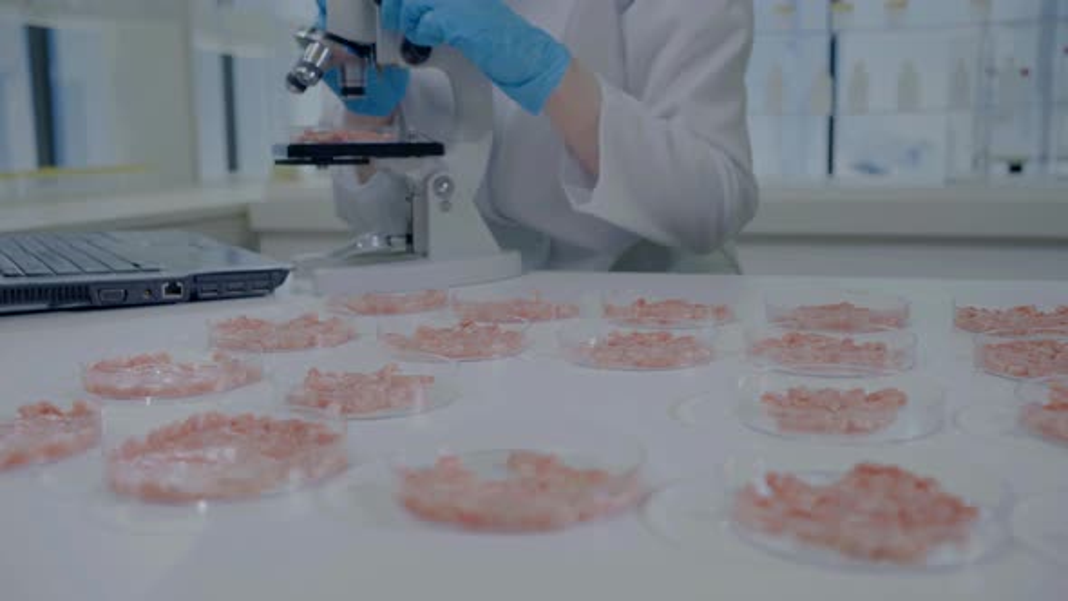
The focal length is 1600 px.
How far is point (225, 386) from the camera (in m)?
1.04
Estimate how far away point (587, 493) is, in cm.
82.5
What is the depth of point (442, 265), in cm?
147.8
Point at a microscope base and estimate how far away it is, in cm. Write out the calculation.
Location: (417, 274)
Endpoints: (315, 283), (522, 267)
Size in the image = sqrt((522 - 315)^2 + (283 - 267)^2) = 208 px
Real size: about 19.0 cm
Depth = focal length * real size / size in the image = 1600 * 19.0 / 208 = 146.2 cm
